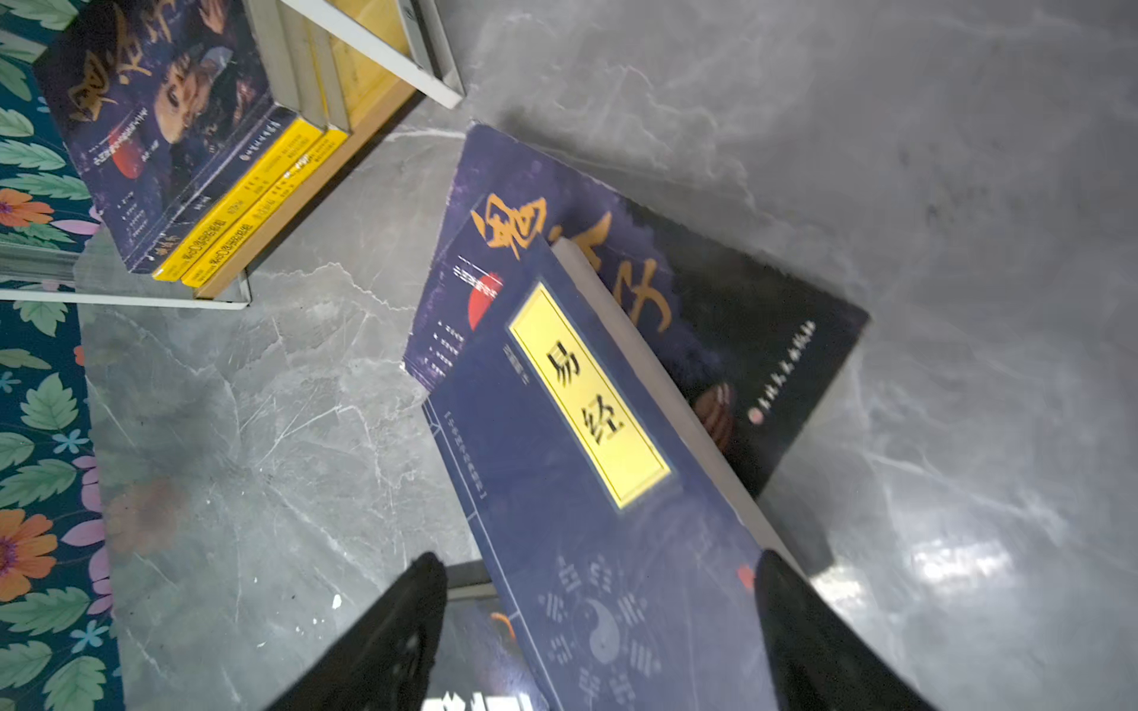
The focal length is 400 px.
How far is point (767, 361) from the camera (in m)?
0.158
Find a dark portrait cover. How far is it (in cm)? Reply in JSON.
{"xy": [152, 80], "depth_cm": 25.7}
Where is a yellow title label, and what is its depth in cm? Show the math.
Location: (630, 465)
Edge pixels: (526, 300), (645, 491)
Span in the image = sqrt((645 - 526)**2 + (491 - 300)**2) = 225 px
Real span ~ 9.2 cm
Depth = focal length * real span / span in the image = 400 * 9.2 / 225 = 16.4 cm
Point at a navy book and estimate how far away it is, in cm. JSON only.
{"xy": [622, 529], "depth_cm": 16.5}
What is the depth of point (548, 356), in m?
0.181
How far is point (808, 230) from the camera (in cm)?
17.0
